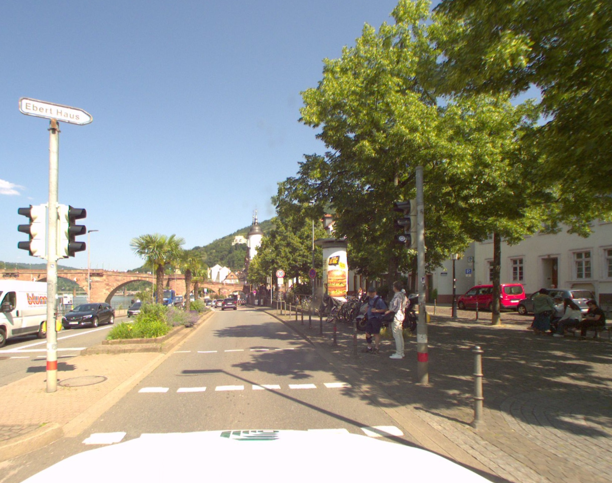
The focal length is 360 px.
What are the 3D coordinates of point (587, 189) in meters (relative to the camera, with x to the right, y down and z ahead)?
(4.38, -0.75, 6.80)

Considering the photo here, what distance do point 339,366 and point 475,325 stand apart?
9.99 metres

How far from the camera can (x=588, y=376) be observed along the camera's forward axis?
22.1 ft

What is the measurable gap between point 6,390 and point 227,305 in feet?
121

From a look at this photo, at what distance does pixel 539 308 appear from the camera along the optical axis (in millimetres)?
12991

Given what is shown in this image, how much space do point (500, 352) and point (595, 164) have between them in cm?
477

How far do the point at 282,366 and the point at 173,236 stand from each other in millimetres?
9543

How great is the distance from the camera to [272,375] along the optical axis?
6.42m

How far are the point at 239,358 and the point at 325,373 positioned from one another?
8.39ft

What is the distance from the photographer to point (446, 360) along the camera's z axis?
806 cm

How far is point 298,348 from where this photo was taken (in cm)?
965

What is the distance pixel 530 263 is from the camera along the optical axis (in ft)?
97.0

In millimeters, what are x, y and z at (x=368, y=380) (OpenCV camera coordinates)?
(1034, 2351, 6158)

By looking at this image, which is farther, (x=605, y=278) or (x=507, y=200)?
(x=605, y=278)

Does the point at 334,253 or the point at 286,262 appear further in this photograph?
the point at 286,262

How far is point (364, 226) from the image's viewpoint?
12671mm

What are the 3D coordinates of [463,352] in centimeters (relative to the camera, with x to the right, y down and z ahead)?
(361, 261, 896)

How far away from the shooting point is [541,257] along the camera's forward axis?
2883cm

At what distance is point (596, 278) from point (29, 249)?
29.9 meters

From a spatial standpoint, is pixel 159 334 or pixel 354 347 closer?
pixel 354 347

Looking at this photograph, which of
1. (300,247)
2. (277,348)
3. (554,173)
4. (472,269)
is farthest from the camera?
(472,269)

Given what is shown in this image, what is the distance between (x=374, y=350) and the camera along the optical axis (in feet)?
29.6

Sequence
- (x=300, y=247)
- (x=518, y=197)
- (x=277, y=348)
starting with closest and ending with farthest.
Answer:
(x=277, y=348) < (x=518, y=197) < (x=300, y=247)
